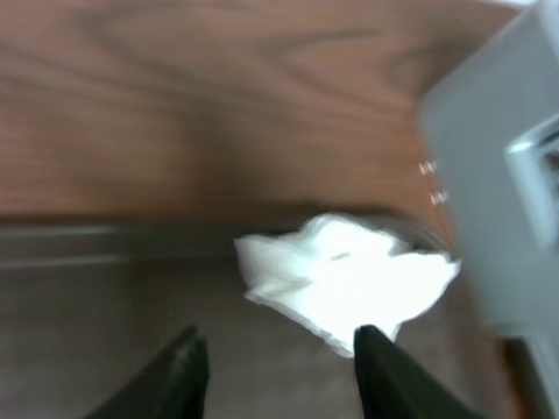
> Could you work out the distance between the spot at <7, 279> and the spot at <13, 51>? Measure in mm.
128 mm
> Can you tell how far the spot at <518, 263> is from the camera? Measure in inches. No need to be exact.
8 in
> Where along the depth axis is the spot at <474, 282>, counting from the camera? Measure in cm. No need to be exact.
23 cm
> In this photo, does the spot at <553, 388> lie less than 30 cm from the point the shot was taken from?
Yes
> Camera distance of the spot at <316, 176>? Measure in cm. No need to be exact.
23 cm
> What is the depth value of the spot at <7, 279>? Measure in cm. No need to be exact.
17 cm
